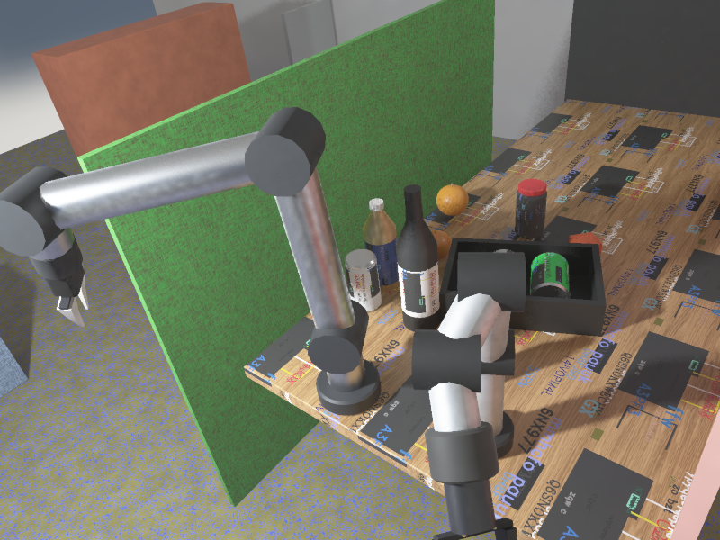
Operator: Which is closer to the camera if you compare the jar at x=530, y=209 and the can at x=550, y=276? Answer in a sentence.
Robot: The can is closer.
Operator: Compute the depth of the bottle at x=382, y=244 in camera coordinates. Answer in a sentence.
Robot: It's 1168mm away.
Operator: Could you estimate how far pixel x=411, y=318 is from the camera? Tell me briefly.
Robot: 1103mm.
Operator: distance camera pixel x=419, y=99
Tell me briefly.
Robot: 1832mm, roughly.
